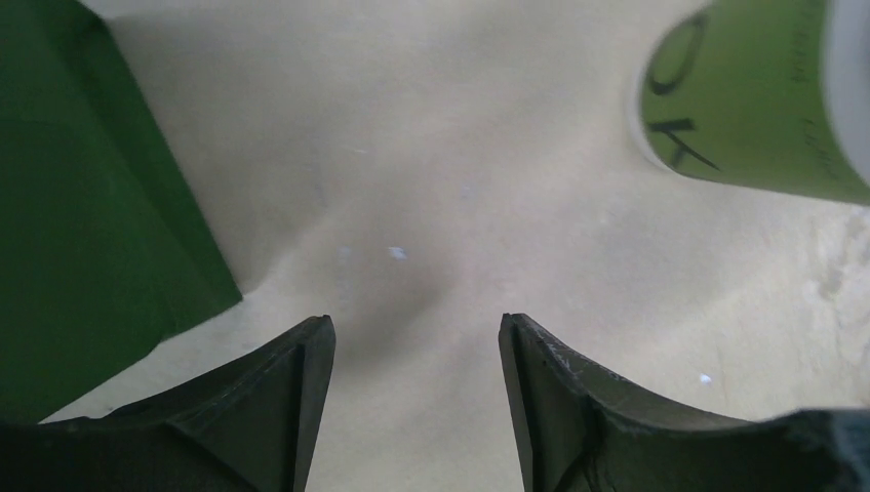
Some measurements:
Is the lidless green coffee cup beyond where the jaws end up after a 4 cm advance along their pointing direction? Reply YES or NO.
NO
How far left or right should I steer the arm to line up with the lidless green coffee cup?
9.2 cm to the right
